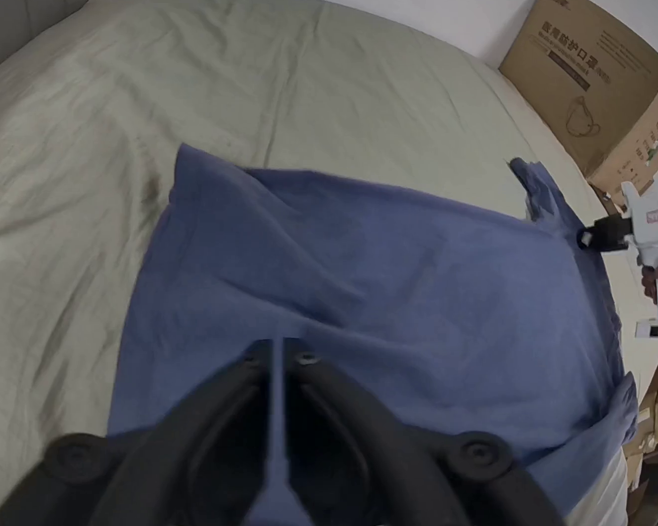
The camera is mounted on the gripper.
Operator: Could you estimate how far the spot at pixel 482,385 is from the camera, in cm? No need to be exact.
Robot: 19 centimeters.
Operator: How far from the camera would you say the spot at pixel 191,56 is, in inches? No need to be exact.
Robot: 11 inches.
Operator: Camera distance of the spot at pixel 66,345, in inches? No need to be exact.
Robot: 4 inches.
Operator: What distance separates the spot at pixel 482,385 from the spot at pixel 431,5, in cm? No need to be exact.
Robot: 104 centimeters.
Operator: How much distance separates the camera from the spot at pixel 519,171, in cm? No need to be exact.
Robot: 37 centimeters.
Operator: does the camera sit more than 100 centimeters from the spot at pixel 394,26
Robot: No.
